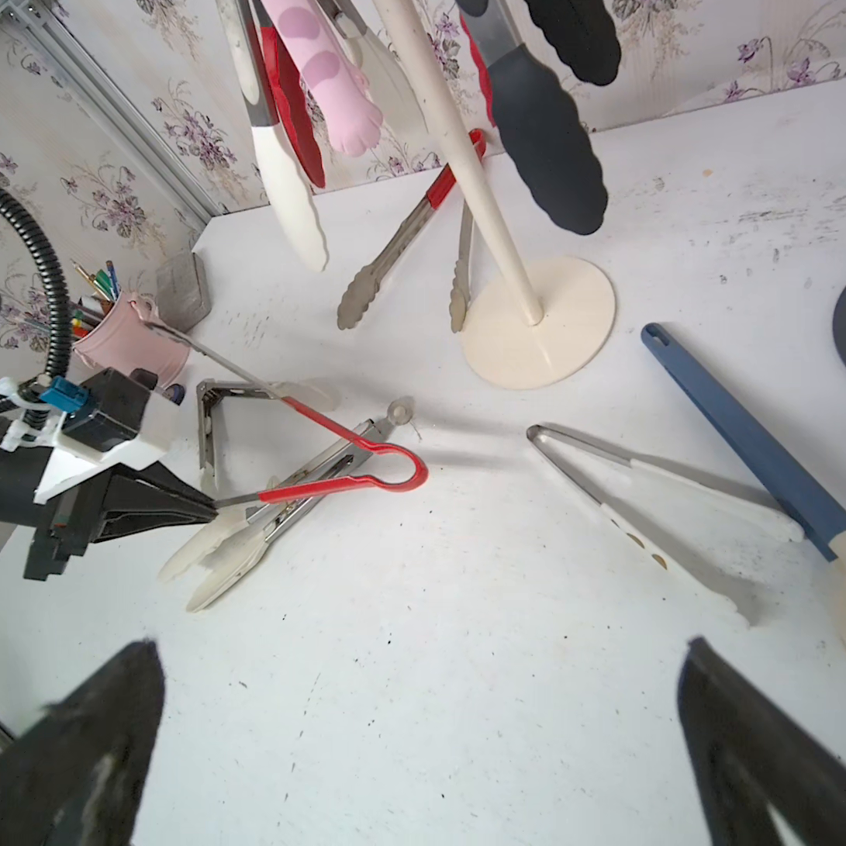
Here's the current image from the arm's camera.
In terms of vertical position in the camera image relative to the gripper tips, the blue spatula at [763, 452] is further up.
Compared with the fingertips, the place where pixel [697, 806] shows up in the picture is lower.
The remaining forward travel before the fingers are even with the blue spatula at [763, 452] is 196 mm.
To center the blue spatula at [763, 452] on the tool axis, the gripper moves 206 mm right and 86 mm down.
